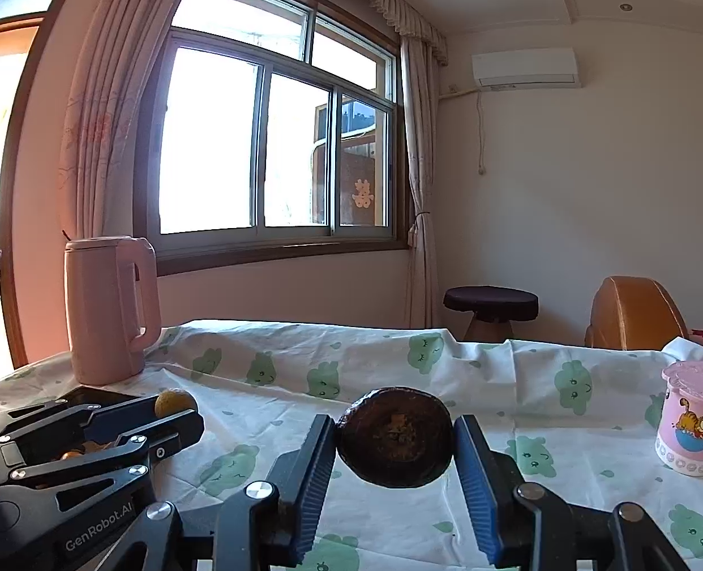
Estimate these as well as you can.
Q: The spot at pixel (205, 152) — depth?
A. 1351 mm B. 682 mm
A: A
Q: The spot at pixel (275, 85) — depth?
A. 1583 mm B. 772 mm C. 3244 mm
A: A
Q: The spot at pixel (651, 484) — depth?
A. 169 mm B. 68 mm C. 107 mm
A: A
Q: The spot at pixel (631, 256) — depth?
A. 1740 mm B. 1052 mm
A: A
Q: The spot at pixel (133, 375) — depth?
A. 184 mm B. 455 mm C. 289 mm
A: B
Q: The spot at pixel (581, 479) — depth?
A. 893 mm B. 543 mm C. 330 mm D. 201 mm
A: D
